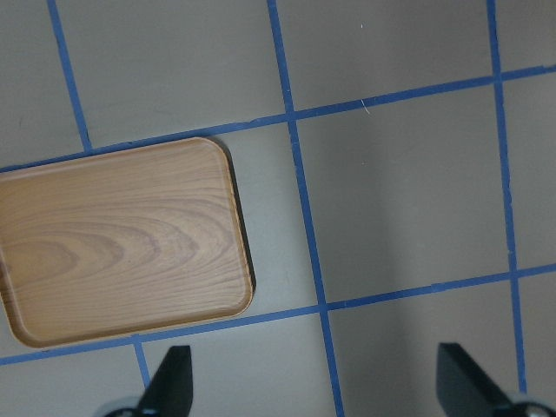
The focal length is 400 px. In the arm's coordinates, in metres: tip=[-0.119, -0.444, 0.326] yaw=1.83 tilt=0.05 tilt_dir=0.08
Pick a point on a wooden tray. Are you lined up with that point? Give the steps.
Wooden tray: at (122, 242)
Going straight down, the gripper lands at: (293, 214)
Offset right in the image ≈ -0.209 m
Offset up in the image ≈ -0.034 m
Image right, in the arm's axes = (cos(yaw), sin(yaw)) = (cos(1.83), sin(1.83)) = (-0.256, 0.967)
Image up, in the arm's axes = (-sin(yaw), cos(yaw)) = (-0.967, -0.256)
Move = offset right × image right + offset up × image up = -0.209 × (-0.256, 0.967) + (-0.034) × (-0.967, -0.256) = (0.086, -0.193) m
Target = tip + move = (-0.119, -0.444) + (0.086, -0.193) = (-0.033, -0.637) m
Distance to move = √(0.086² + (-0.193)²) = 0.211 m
Lined up (within 0.02 m)? 0.211 ≥ 0.02, so no
